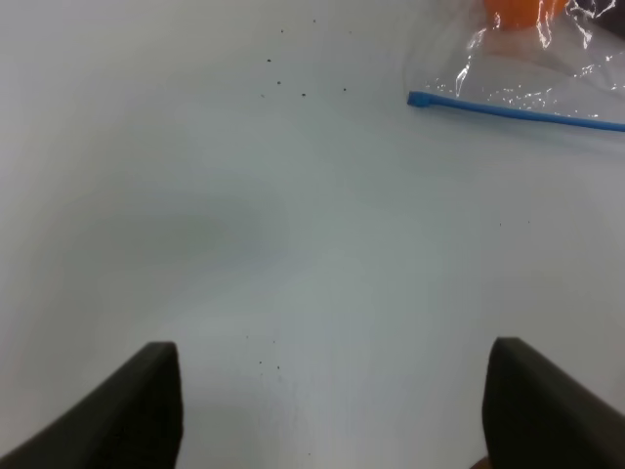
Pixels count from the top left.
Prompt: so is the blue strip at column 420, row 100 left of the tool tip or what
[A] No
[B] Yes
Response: [A] No

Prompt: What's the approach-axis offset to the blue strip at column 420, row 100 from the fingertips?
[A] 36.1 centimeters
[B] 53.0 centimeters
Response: [A] 36.1 centimeters

